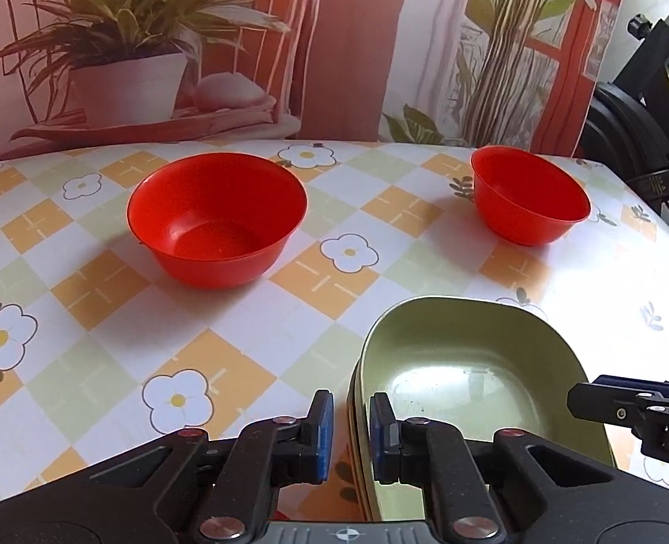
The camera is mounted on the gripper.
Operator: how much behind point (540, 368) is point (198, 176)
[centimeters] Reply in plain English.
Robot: Roughly 8.9cm.
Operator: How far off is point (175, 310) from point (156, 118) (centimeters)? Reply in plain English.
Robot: Estimated: 32.3cm.
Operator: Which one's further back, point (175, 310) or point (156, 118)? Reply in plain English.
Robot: It's point (156, 118).
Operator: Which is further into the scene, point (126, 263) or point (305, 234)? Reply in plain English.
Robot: Point (305, 234) is further.
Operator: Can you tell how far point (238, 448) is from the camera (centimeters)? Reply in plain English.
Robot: Somewhere near 8.6cm.
